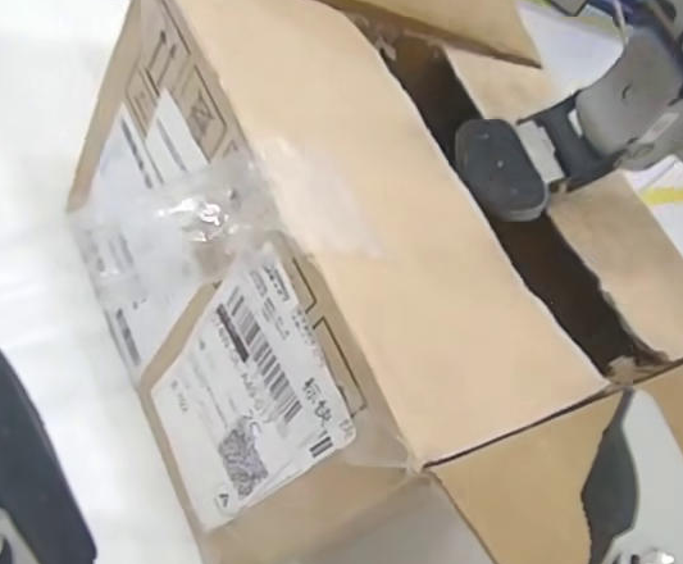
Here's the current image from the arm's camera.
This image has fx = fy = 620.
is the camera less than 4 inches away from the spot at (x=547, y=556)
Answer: No.
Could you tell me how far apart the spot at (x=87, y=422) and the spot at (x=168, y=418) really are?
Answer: About 1.7 inches.
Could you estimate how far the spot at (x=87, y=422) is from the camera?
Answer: About 11.4 inches.
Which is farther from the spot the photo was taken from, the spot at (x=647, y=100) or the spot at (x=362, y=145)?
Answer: The spot at (x=647, y=100).
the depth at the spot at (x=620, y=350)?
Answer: About 12.3 inches.
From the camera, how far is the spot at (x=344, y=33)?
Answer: About 12.0 inches.
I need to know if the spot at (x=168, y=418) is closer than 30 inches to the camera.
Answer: Yes.
